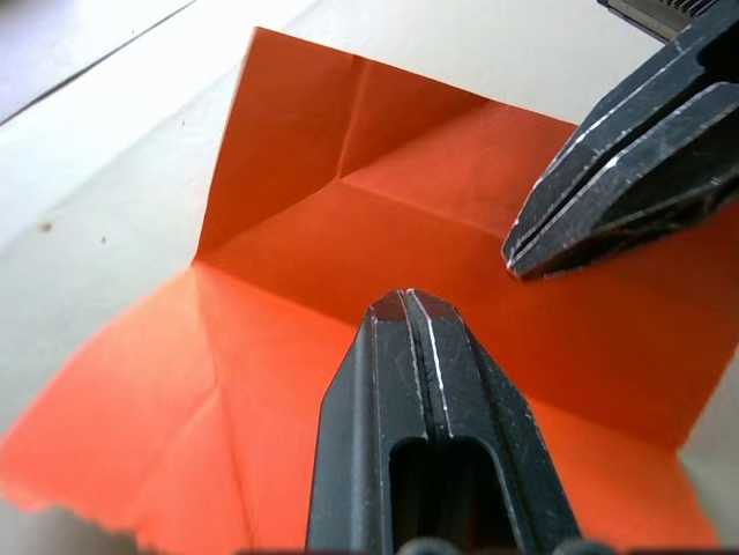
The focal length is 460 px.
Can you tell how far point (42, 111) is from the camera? 7.3 inches
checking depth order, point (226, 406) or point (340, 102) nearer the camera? point (226, 406)
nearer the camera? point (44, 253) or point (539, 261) point (539, 261)
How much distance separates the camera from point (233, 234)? 5.3 inches
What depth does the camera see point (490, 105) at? 4.8 inches
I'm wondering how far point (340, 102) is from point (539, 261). 2.8 inches
